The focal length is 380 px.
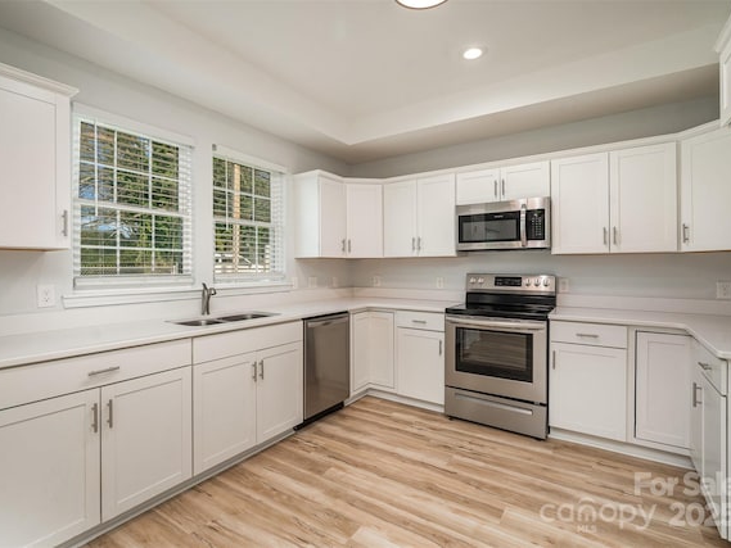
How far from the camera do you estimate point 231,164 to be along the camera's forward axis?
3.28 meters

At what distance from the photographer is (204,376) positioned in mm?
2264

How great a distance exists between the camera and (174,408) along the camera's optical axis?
2.10 metres

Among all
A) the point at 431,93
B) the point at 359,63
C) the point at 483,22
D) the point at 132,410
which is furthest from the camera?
the point at 431,93

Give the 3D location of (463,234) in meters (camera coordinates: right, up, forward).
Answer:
(0.90, 0.37, 3.54)

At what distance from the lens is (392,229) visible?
3997 millimetres

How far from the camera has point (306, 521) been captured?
198 cm

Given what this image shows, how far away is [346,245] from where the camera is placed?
13.1 ft

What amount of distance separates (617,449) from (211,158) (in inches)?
147

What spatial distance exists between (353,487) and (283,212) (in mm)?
2542

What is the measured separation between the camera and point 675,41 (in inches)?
97.7

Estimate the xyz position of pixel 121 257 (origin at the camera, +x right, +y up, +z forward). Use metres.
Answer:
(-1.62, 0.11, 2.47)

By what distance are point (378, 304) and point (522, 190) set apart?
1640 millimetres

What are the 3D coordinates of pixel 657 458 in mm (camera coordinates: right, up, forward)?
(1972, -1254, 2631)

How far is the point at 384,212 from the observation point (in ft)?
13.3

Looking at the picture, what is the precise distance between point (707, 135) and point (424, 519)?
292cm

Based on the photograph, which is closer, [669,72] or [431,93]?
[669,72]

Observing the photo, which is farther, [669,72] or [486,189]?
[486,189]

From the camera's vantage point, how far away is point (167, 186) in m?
2.76

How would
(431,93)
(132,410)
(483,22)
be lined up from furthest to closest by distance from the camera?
(431,93), (483,22), (132,410)

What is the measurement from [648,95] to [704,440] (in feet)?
7.67

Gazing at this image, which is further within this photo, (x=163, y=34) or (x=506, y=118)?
(x=506, y=118)

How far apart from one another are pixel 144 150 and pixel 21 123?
0.89m
